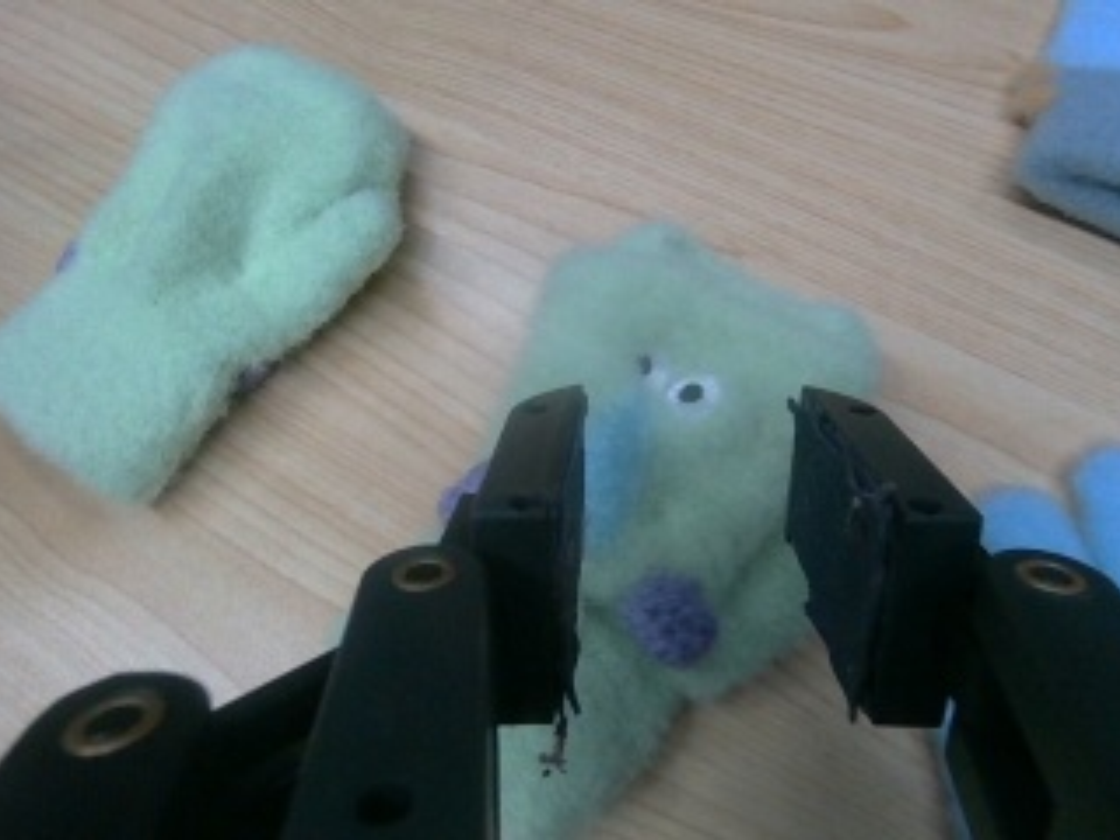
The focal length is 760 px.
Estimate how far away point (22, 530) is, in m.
0.165
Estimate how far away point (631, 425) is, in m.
0.126
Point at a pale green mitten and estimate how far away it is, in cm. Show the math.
Pixel: (243, 229)
Edge pixels: (27, 444), (358, 87)
Span in the image = √((358 − 27)² + (444 − 87)²) = 487 px
Physical span ≈ 10.7 cm
Depth = focal length × physical span / span in the image = 760 × 10.7 / 487 = 16.7 cm
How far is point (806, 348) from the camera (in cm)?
13.3
